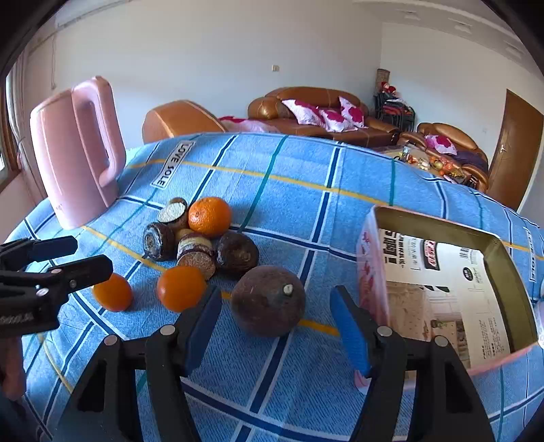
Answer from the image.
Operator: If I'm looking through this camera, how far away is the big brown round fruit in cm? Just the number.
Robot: 11.4
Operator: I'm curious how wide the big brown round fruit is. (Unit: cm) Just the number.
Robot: 4.6
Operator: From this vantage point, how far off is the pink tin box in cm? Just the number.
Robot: 13.9
